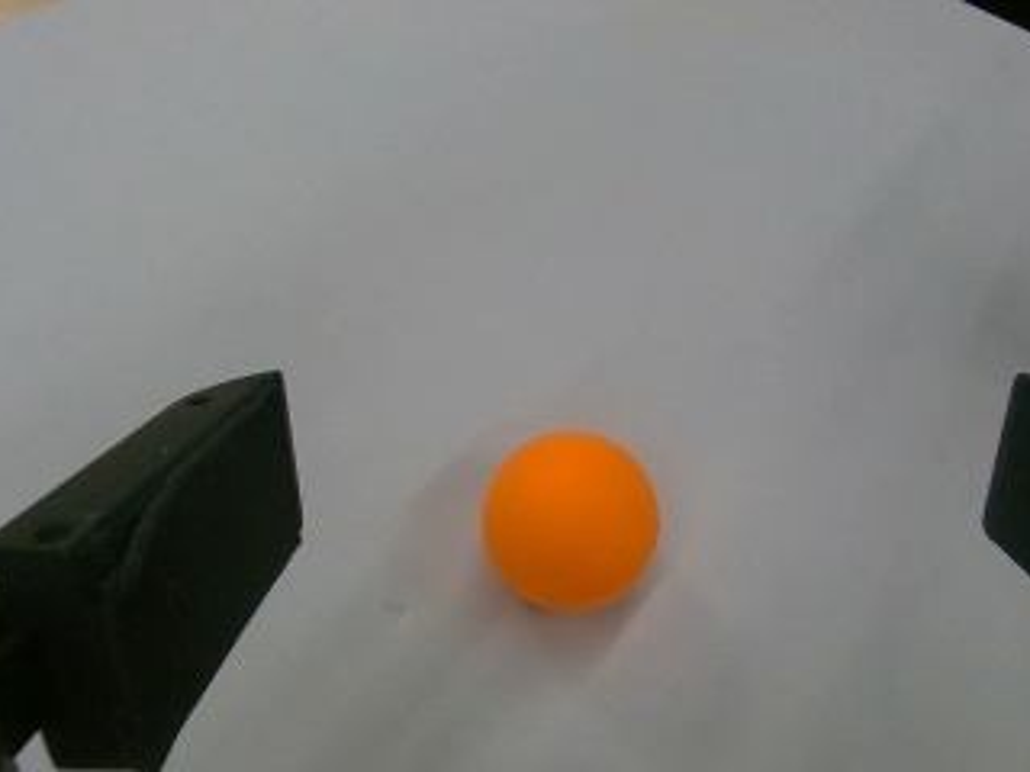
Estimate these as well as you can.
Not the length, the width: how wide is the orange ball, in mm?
38

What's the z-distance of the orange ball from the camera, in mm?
144

